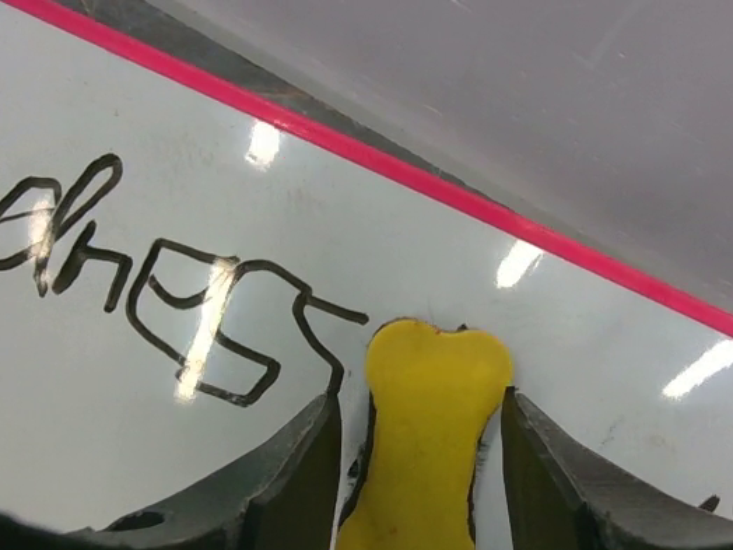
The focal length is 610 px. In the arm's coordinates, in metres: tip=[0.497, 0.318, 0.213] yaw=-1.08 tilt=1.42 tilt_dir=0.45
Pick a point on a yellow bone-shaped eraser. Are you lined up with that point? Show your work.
Yellow bone-shaped eraser: pixel (425, 448)
Going straight down, the gripper lands at: (421, 406)
Gap right in the image: about 0.002 m
Gap up in the image: about -0.009 m
Image right, in the arm's axes = (cos(yaw), sin(yaw)) = (cos(-1.08), sin(-1.08)) = (0.471, -0.882)
Image up, in the arm's axes = (-sin(yaw), cos(yaw)) = (0.882, 0.471)
Move = gap right * image right + gap up * image up = 0.002 * (0.471, -0.882) + (-0.009) * (0.882, 0.471) = (-0.007, -0.006) m
Goal = tip + move = (0.497, 0.318) + (-0.007, -0.006) = (0.490, 0.312) m
Distance to move = sqrt((-0.007)^2 + (-0.006)^2) = 0.009 m
Lined up (within 0.02 m)? 0.009 < 0.02, so yes
